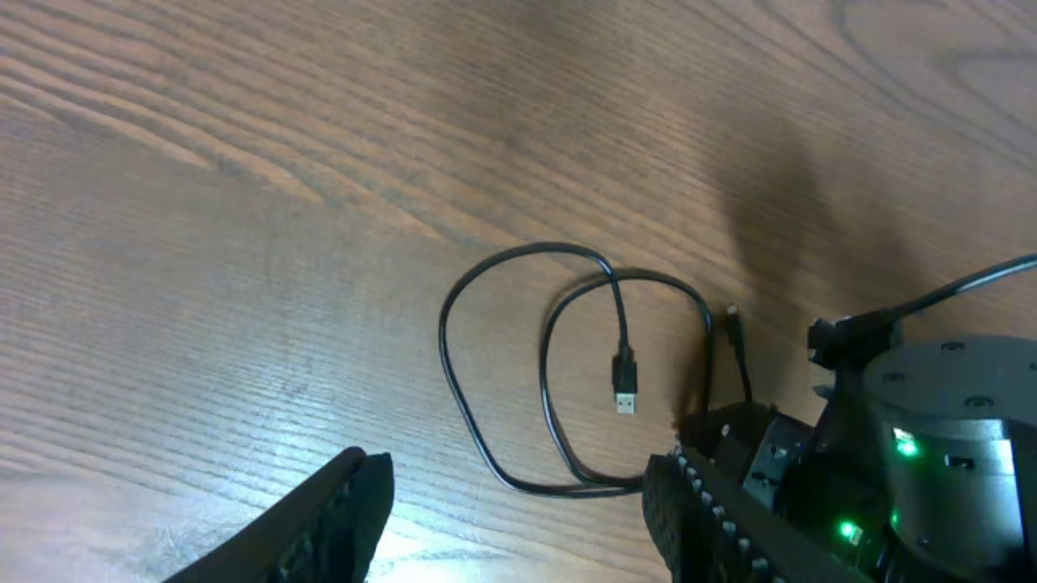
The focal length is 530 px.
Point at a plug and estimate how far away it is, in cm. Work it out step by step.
Pixel: (624, 365)
Endpoints: (625, 347), (625, 413)
Size in pixels = 413 - 347 = 66 px
Real size ≈ 4.4 cm
Depth = focal length · real size / size in pixels = 530 · 4.4 / 66 = 35.3 cm
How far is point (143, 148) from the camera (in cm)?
28.4
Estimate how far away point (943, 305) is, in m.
0.406
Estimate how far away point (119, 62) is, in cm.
28.0
